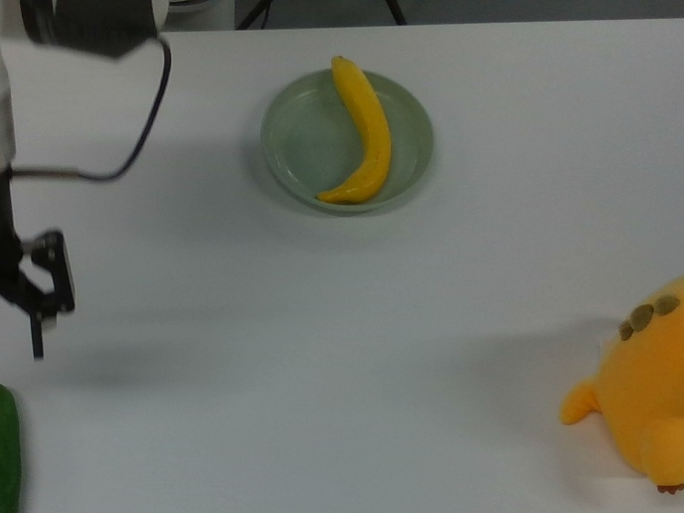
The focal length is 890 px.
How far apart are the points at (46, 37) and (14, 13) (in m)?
0.026
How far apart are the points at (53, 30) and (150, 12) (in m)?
0.064
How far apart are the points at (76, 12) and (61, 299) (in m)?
0.200
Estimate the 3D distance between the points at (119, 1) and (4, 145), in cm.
11.4
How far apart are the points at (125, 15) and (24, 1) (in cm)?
6.3
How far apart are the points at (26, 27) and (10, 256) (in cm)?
15.3
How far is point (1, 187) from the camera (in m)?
0.582
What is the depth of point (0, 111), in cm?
54.3
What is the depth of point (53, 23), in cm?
56.2
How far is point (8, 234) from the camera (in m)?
0.607
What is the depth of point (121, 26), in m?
0.561
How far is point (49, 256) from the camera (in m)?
0.623
